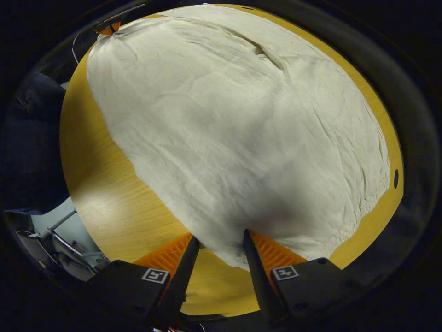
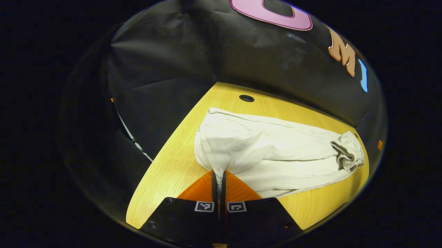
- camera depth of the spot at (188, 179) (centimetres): 14.1
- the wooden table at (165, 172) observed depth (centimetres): 14.3
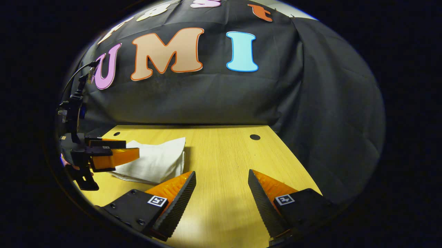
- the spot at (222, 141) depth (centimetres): 54.5
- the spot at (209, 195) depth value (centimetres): 26.4
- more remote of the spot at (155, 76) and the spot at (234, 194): spot at (155, 76)
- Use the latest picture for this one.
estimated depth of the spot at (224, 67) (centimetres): 48.6
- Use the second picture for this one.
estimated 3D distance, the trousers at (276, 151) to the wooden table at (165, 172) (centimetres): 19.1
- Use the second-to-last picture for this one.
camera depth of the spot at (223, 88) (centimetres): 40.1
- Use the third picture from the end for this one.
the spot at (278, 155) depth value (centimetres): 13.8
